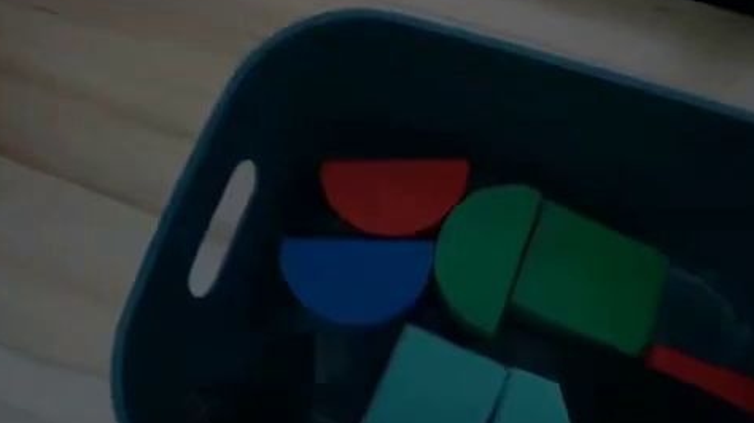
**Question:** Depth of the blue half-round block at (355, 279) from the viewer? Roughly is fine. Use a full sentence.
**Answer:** The estimated depth of the blue half-round block at (355, 279) from the camera is 5 inches.

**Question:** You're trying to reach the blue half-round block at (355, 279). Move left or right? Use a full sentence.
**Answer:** With respect to the fingers, the blue half-round block at (355, 279) is located on the left.

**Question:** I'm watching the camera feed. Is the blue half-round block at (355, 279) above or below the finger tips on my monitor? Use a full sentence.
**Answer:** In the image, the blue half-round block at (355, 279) is above the finger tips.

